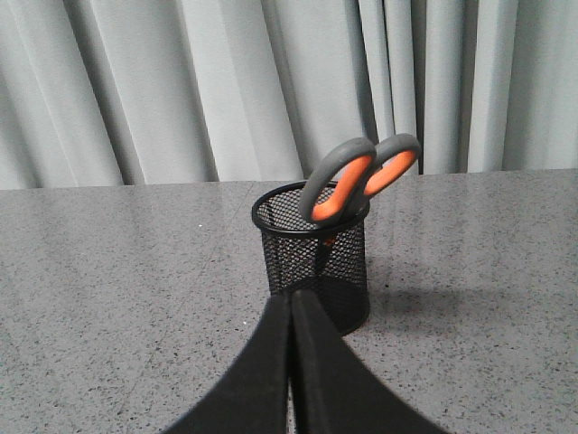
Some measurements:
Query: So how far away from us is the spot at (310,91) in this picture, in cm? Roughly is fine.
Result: 61 centimetres
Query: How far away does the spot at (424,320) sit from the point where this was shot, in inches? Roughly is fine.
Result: 13 inches
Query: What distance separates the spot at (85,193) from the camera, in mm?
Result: 665 millimetres
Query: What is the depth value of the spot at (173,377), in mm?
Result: 316 millimetres
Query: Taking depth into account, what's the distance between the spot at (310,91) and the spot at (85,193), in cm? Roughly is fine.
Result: 37 centimetres
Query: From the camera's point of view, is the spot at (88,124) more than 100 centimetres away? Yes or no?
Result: no
